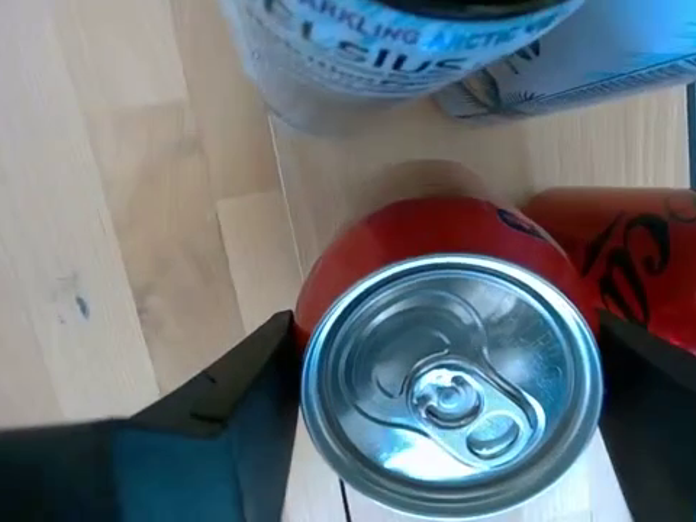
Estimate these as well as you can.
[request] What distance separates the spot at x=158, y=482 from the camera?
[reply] 5.4 centimeters
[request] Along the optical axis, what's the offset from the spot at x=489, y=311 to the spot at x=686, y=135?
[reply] 12.8 centimeters
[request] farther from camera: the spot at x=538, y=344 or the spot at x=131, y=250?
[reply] the spot at x=131, y=250
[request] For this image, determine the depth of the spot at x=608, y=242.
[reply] 13.7 centimeters
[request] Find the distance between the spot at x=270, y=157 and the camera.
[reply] 23.2 centimeters
